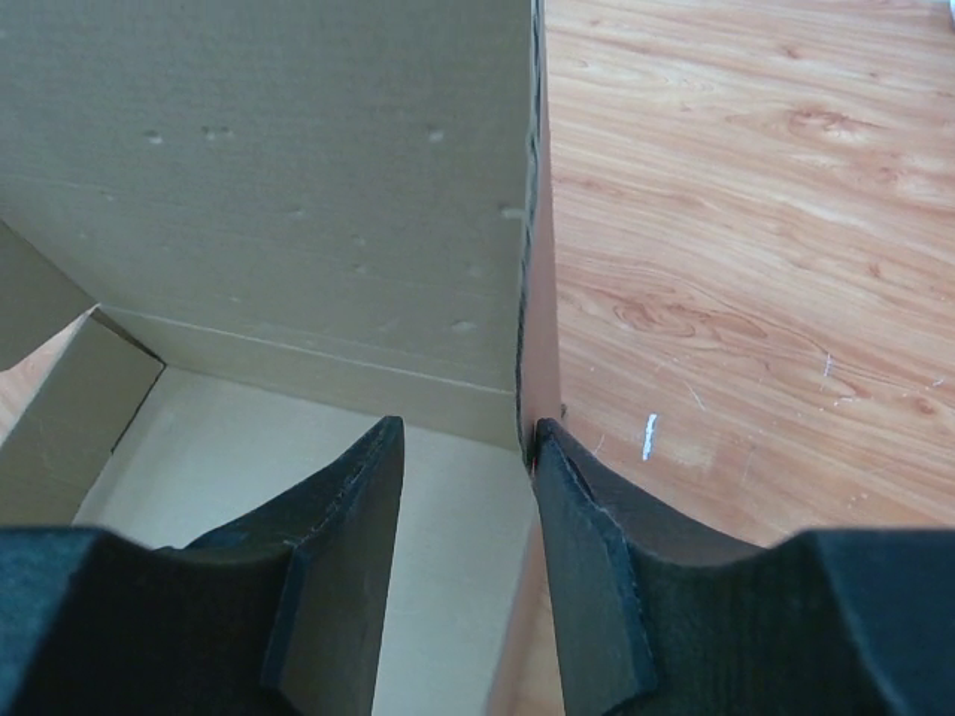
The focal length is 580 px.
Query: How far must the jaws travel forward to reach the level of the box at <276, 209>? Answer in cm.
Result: Roughly 6.3 cm
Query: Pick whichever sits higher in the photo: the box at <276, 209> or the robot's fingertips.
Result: The box at <276, 209>
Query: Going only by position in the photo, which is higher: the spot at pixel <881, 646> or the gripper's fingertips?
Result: The gripper's fingertips
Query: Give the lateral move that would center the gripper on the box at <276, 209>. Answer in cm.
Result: Left: 5.2 cm
